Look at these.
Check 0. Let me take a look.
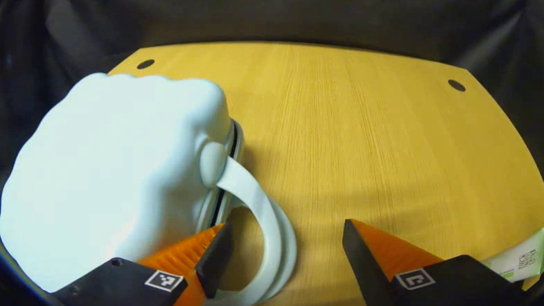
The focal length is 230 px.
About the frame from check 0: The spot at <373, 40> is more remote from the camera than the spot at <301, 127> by 13.1 centimeters.
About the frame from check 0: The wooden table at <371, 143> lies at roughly 30.8 centimeters from the camera.
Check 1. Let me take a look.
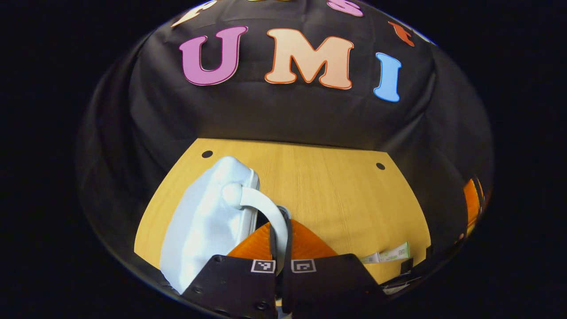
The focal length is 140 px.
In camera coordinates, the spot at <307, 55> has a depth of 36.7 centimeters.
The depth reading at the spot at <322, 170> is 55.4 centimeters.
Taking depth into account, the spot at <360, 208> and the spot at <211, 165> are 60.6 centimeters apart.
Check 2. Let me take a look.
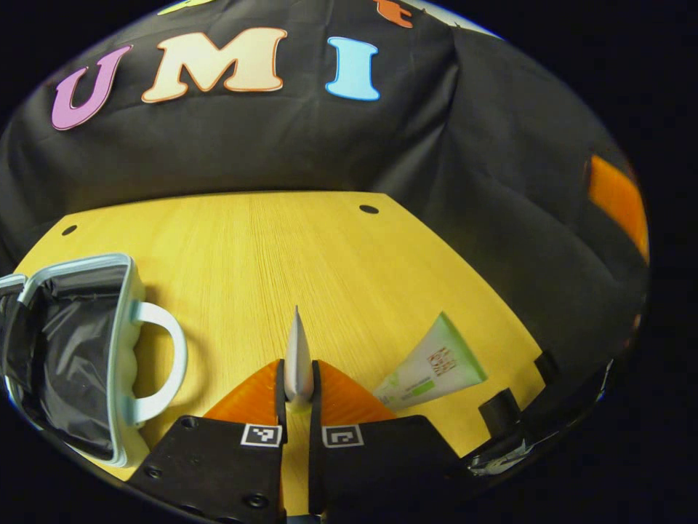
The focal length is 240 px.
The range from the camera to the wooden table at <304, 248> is 40.3 centimeters.
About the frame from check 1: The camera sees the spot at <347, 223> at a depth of 37.1 centimeters.
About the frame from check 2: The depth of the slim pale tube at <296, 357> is 10.2 centimeters.
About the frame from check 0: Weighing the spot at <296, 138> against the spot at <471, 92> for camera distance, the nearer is the spot at <296, 138>.
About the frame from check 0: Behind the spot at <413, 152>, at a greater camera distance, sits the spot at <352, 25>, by 15.3 centimeters.
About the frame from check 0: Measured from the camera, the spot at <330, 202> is 25.6 centimeters away.
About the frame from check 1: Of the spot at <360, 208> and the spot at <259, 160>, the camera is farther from the spot at <259, 160>.
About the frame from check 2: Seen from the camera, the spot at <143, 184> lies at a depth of 40.3 centimeters.
